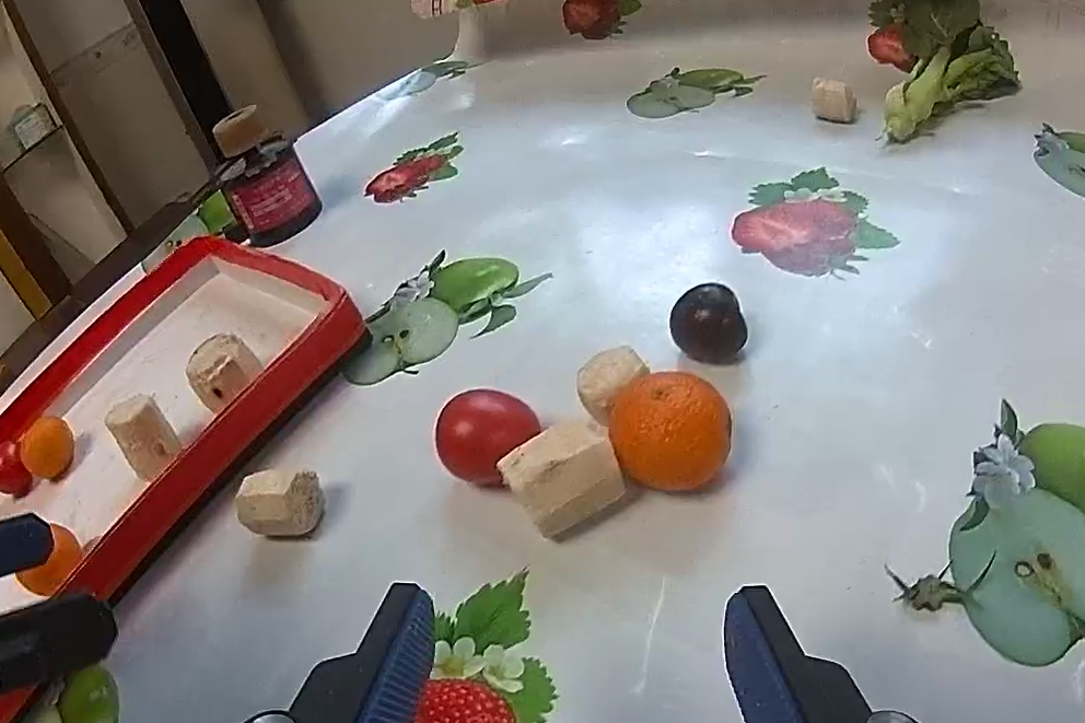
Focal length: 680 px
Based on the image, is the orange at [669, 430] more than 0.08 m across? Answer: no
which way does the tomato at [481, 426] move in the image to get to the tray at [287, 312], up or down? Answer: up
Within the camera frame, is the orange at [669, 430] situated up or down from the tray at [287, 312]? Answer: down
